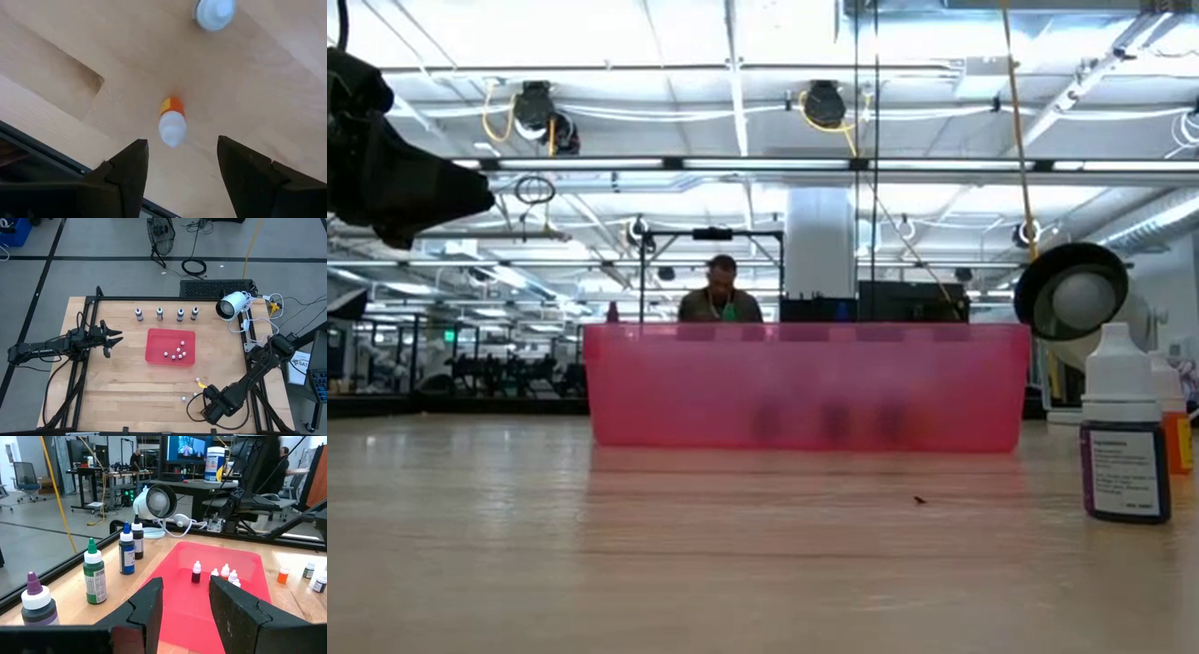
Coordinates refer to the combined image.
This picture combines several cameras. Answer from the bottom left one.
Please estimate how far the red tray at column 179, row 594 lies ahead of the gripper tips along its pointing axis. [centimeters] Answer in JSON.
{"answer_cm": 23.6}
